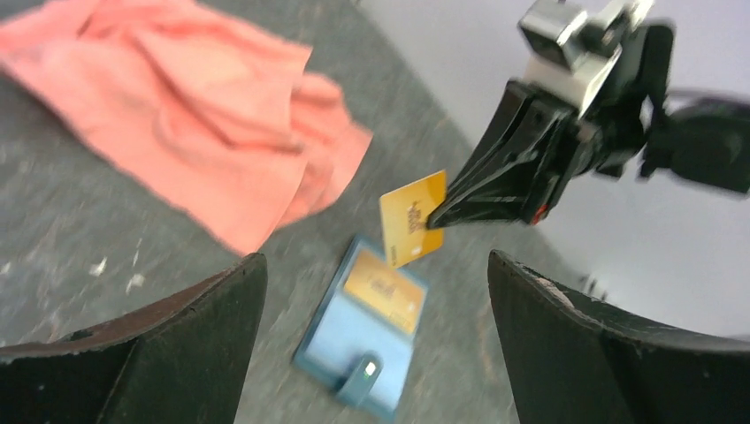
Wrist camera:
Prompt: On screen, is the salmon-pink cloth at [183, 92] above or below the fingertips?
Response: Above

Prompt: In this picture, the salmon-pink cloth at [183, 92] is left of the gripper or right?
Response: Left

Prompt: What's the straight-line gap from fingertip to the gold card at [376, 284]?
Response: Approx. 244 millimetres

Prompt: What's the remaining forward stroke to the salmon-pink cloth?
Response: Approx. 208 millimetres

